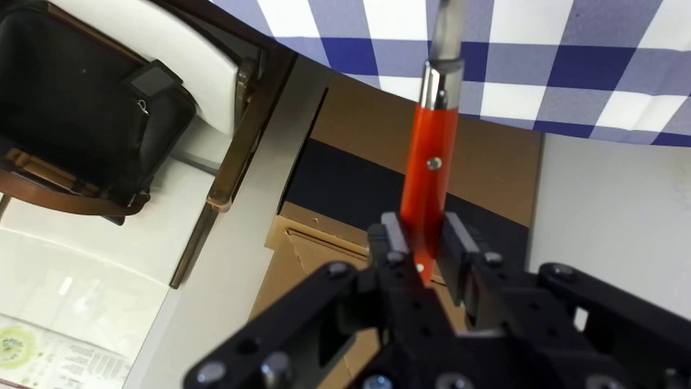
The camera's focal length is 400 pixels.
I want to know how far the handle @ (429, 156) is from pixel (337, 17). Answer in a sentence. The straight-line distance between the handle @ (429, 156) and pixel (337, 17) is 20.7 cm.
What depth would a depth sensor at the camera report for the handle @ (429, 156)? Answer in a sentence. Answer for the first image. The range from the camera to the handle @ (429, 156) is 14.3 cm.
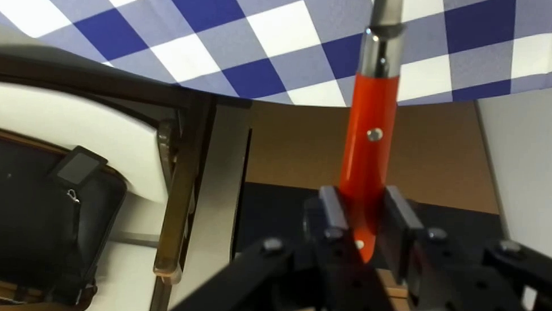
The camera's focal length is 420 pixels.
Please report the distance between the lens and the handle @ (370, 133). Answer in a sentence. The estimated depth of the handle @ (370, 133) from the camera is 14.5 cm.
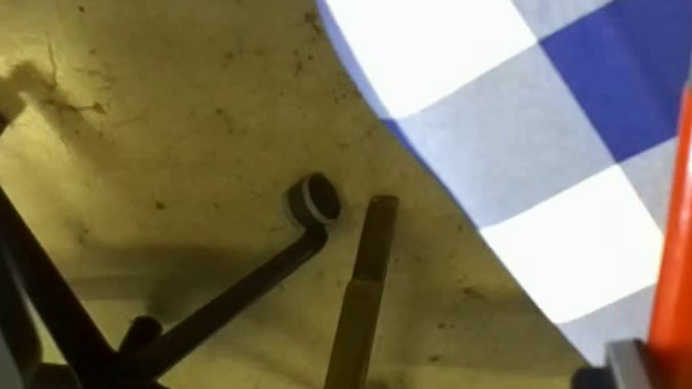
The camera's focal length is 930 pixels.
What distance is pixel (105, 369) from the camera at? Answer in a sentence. The distance from the camera to pixel (105, 369) is 128.8 cm.
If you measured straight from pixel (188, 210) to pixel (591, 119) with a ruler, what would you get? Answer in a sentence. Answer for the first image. The direct distance between pixel (188, 210) and pixel (591, 119) works out to 90.6 cm.
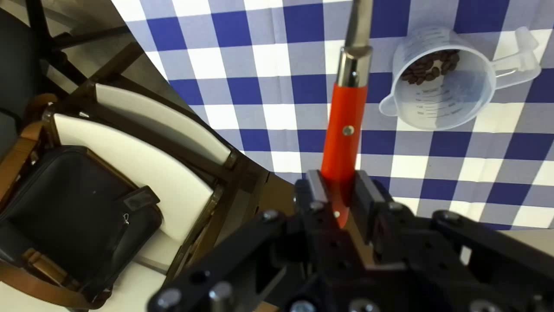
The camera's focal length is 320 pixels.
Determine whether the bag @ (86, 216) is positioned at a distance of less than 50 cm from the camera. no
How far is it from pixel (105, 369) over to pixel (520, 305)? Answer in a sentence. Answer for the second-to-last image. A string stretched from pixel (105, 369) to pixel (520, 305) would measure 57.6 cm.
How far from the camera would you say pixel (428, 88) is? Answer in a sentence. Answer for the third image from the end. Pixel (428, 88) has a depth from the camera of 34.9 cm.
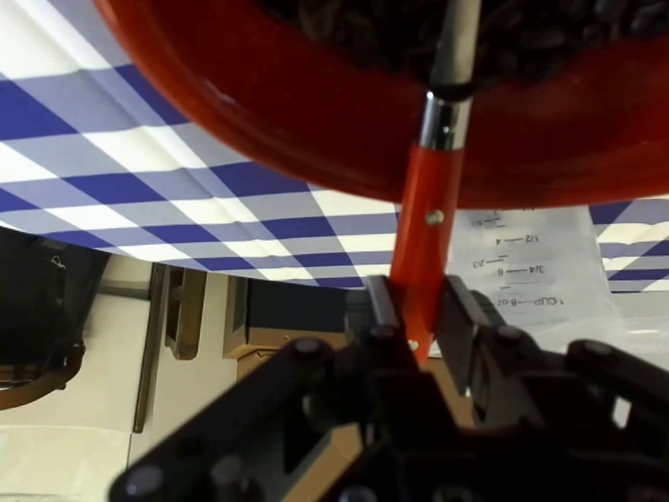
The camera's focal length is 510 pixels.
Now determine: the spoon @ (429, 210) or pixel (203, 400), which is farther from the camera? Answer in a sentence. Between the spoon @ (429, 210) and pixel (203, 400), the greater distance from the camera belongs to pixel (203, 400).
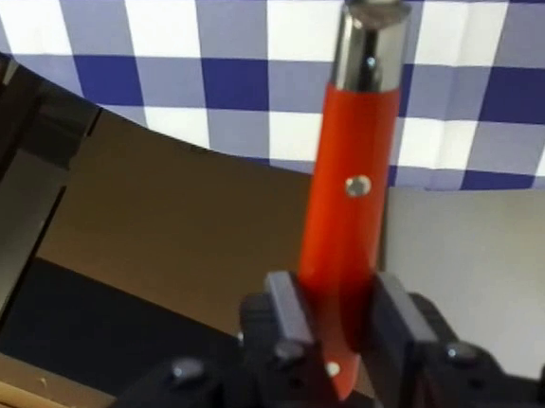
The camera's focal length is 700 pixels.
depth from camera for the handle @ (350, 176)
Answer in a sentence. The distance between the lens and the handle @ (350, 176) is 14.7 cm.
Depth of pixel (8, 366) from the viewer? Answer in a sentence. The depth of pixel (8, 366) is 80.2 cm.
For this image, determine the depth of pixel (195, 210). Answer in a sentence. The distance between the camera and pixel (195, 210) comes out to 104.2 cm.
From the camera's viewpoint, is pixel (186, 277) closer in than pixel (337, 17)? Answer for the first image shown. no
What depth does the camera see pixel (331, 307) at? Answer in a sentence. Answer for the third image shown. The estimated depth of pixel (331, 307) from the camera is 143.2 cm.
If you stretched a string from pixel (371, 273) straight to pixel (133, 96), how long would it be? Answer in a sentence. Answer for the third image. The direct distance between pixel (371, 273) and pixel (133, 96) works out to 38.5 cm.
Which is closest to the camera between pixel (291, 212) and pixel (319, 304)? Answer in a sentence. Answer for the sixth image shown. Checking pixel (291, 212) against pixel (319, 304), the one with less depth is pixel (319, 304).
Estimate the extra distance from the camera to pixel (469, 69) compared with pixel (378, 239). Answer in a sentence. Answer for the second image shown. The depth of pixel (469, 69) exceeds that of pixel (378, 239) by 17.0 cm.
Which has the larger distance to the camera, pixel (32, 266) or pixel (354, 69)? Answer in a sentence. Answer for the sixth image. Between pixel (32, 266) and pixel (354, 69), the object deeper in the scene is pixel (32, 266).
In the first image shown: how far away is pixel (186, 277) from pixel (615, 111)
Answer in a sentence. Measured in 3D, the distance from pixel (615, 111) to pixel (186, 277) is 93.7 cm.
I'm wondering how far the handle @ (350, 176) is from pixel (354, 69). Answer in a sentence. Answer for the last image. The distance separating pixel (354, 69) and the handle @ (350, 176) is roughly 2.2 cm.
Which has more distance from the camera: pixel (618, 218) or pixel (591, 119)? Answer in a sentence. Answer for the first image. Of the two, pixel (591, 119) and pixel (618, 218), the farther is pixel (618, 218).
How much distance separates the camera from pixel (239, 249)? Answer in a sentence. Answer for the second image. Looking through the camera, pixel (239, 249) is about 77.1 cm away.
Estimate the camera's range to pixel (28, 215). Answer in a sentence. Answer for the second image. In camera coordinates, pixel (28, 215) has a depth of 82.3 cm.
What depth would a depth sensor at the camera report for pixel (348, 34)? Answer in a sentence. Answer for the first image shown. Along the camera's viewing axis, pixel (348, 34) is 31.7 cm out.
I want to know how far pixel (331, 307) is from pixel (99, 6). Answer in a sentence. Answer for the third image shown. The vector from pixel (331, 307) to pixel (99, 6) has a length of 52.2 cm.
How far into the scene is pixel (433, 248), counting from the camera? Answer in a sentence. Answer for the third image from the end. Seen from the camera, pixel (433, 248) lies at a depth of 9.8 cm.
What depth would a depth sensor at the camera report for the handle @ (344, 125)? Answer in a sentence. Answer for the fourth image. Seen from the camera, the handle @ (344, 125) lies at a depth of 14.3 cm.
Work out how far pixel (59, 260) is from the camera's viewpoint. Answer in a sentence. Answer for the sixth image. Pixel (59, 260) is at a depth of 90.1 cm.
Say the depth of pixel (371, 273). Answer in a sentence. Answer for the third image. From the lens, pixel (371, 273) is about 116.9 cm away.
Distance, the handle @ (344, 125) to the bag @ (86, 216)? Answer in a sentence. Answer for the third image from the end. From the handle @ (344, 125) to the bag @ (86, 216) it is 91.1 cm.
